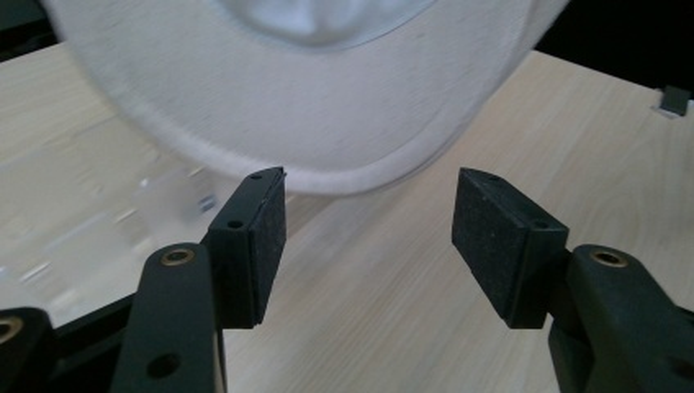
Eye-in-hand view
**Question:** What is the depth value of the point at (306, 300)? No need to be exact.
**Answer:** around 205 millimeters

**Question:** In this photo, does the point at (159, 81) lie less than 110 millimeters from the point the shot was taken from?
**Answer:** nope

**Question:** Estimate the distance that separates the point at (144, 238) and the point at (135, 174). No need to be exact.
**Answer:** around 72 millimeters

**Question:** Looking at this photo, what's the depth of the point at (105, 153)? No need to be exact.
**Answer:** around 213 millimeters

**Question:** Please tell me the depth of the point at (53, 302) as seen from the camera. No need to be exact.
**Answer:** around 160 millimeters

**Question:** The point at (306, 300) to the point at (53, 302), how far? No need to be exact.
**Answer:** around 119 millimeters

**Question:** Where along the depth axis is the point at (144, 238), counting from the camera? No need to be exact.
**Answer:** around 184 millimeters

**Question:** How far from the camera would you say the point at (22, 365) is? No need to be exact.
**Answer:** around 49 millimeters

